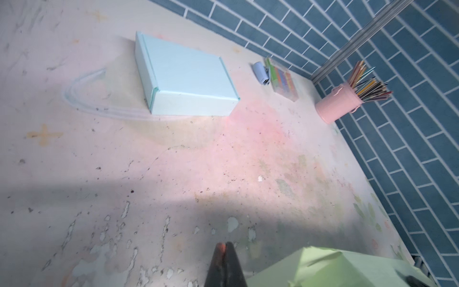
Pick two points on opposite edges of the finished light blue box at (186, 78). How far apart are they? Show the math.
True size ~ 11.2 cm
Opposite edges: (186, 115), (187, 48)
Size in the image = sqrt((187 - 186)**2 + (115 - 48)**2) = 67 px
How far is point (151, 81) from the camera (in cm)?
21.0
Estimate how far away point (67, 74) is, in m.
0.202
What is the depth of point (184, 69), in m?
0.251
